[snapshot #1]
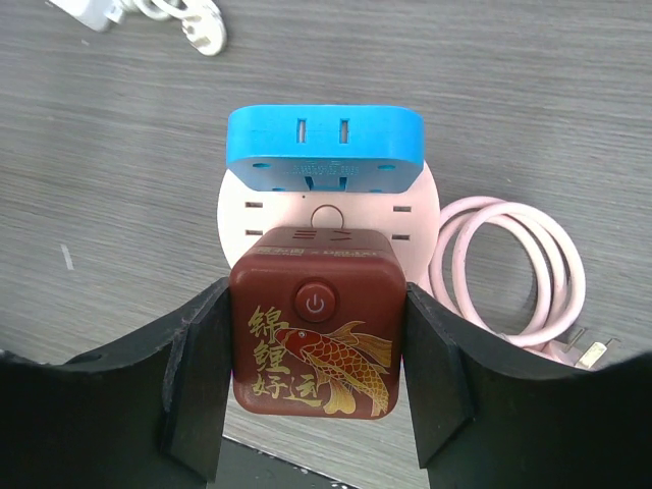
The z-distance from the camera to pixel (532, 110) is 25.5 centimeters.
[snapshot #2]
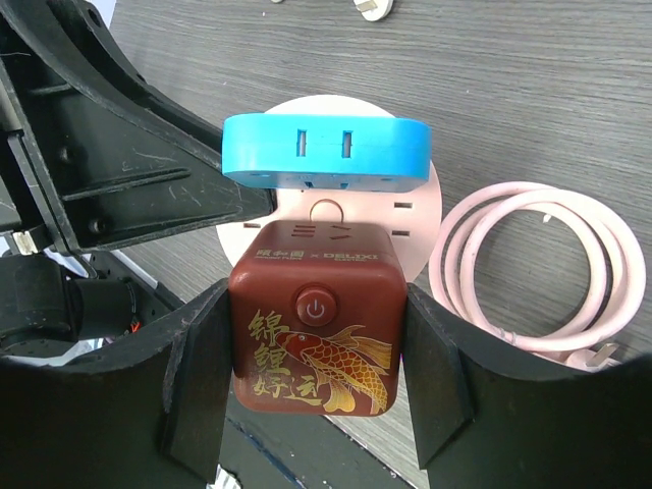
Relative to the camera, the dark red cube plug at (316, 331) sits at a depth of 12.4 centimeters.
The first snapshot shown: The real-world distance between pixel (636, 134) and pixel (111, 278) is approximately 39.4 centimeters.
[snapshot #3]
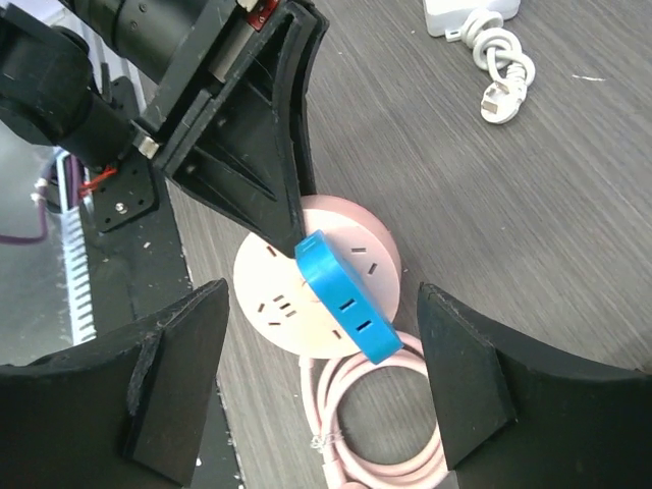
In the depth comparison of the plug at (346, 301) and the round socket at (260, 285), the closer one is the plug.
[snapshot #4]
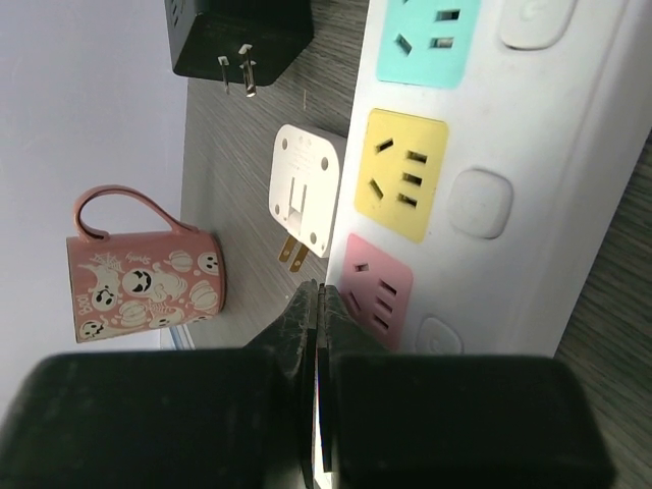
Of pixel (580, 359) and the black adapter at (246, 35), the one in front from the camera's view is pixel (580, 359).
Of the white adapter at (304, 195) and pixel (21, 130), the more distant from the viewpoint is pixel (21, 130).
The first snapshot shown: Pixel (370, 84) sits 28.1 centimeters from the camera.
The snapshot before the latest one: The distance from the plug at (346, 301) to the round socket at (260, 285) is 8.3 centimeters.
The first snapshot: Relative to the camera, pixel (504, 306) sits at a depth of 25.8 centimeters.
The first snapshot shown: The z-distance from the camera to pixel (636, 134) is 24.0 centimeters.
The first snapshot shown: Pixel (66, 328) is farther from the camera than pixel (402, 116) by 22.8 centimeters.
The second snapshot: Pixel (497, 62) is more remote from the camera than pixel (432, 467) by 14.2 centimeters.
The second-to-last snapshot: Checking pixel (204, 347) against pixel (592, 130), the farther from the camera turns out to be pixel (592, 130).
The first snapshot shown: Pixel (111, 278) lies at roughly 33.4 centimeters from the camera.
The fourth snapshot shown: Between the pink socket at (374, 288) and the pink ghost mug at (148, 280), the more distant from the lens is the pink ghost mug.
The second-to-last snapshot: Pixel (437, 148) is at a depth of 33.3 centimeters.
